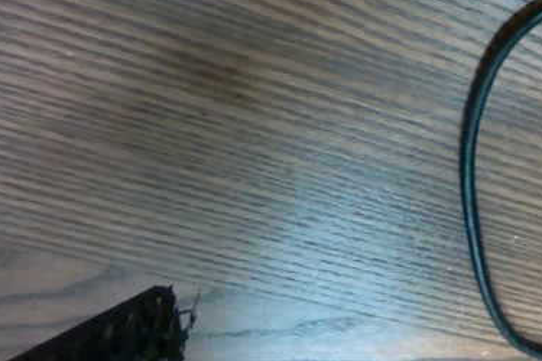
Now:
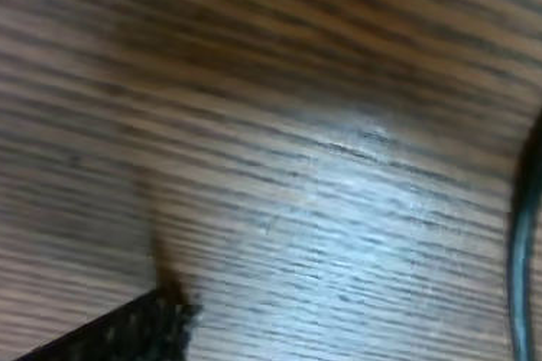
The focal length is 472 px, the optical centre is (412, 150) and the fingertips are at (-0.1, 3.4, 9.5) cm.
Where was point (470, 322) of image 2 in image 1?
[440, 232]
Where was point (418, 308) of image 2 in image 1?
[405, 220]
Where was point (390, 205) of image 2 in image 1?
[388, 144]
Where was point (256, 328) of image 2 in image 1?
[300, 239]
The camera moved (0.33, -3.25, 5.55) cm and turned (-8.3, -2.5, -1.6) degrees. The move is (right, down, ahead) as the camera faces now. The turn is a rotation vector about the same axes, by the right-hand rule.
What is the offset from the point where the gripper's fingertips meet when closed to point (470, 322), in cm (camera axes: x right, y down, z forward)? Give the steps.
Match in image 1: (440, 232)
Lens distortion: small
Corrected for the turn = (440, 232) rotated by (8.3, 2.5, 1.6) degrees = (459, 164)
Disparity in y = 164 − 322 = -158 px
Pixels from centre = 164 − 150 = 14 px
Depth = (focal length × move down − pixels from centre × move ahead) ÷ disparity = (472 × (-3.25) − 14 × 5.55) ÷ (-158) = (-1534 − 77.7) ÷ (-158) = -1611.7 ÷ (-158) = 10.2 cm
Right of the camera = (x − centre x) × depth ÷ focal length = (470 − 412) × 10.2 ÷ 472 = 1.3 cm
Down from the camera = (y − centre y) × depth ÷ focal length = (322 − 150) × 10.2 ÷ 472 = 3.7 cm
Offset = (right, down, depth) − fingertips = (1.3, 3.7, 10.2) − (-0.1, 3.4, 9.5) = (1.4, 0.3, 0.7) cm
Between the fingers? yes
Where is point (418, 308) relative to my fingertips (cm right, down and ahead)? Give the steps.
Match in image 1: (405, 220)
Lens distortion: small
Corrected for the turn = (405, 220) rotated by (8.3, 2.5, 1.6) degrees = (425, 151)
Disparity in y = 151 − 308 = -157 px
Pixels from centre = 151 − 150 = 1 px
Depth = (focal length × move down − pixels from centre × move ahead) ÷ disparity = (472 × (-3.25) − 1 × 5.55) ÷ (-157) = (-1534 − 5.55) ÷ (-157) = -1539.55 ÷ (-157) = 9.8 cm
Right of the camera = (x − centre x) × depth ÷ focal length = (418 − 412) × 9.8 ÷ 472 = 0.1 cm
Down from the camera = (y − centre y) × depth ÷ focal length = (308 − 150) × 9.8 ÷ 472 = 3.3 cm
Offset = (right, down, depth) − fingertips = (0.1, 3.3, 9.8) − (-0.1, 3.4, 9.5) = (0.2, -0.1, 0.3) cm
Between the fingers? yes
